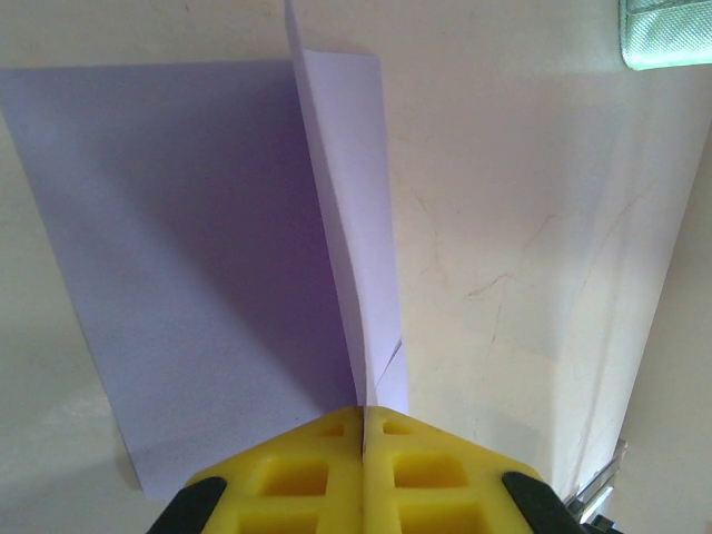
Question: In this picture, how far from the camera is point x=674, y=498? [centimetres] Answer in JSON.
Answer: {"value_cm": 59.4}

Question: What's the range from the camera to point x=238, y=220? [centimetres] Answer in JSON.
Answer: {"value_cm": 11.2}

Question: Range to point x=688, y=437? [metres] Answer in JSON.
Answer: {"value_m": 0.585}

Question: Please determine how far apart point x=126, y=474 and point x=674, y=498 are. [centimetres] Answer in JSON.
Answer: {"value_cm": 74.2}

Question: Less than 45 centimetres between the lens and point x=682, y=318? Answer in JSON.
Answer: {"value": false}

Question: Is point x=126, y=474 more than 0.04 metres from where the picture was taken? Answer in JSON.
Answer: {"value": true}

